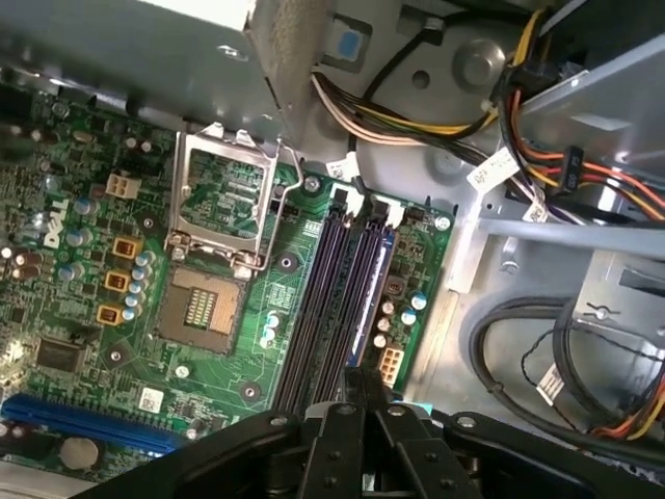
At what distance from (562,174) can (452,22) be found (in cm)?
9.9

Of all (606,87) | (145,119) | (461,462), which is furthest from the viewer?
(145,119)

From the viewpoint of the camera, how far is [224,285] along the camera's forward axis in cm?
21.7

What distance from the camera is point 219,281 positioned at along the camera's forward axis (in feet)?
0.711

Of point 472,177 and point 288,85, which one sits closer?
point 288,85

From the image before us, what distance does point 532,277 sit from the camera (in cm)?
23.8

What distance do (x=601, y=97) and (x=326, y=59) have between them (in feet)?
0.435

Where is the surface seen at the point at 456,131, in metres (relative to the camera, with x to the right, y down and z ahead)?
(0.064, -0.063, 0.212)

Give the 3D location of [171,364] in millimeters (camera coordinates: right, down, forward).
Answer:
(-88, 60, 224)

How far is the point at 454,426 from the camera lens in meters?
0.106

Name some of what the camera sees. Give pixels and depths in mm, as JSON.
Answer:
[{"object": "green motherboard", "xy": [224, 359], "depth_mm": 224}, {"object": "ram", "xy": [373, 291], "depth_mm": 196}, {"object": "white latches", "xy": [396, 212], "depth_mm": 200}]

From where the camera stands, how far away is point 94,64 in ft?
0.474

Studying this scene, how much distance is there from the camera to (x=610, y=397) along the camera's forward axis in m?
0.244

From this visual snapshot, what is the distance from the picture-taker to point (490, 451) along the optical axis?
9.8cm

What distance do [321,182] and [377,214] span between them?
0.037 m

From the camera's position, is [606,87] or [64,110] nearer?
[606,87]

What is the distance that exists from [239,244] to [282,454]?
0.127 meters

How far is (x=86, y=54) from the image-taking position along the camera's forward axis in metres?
0.131
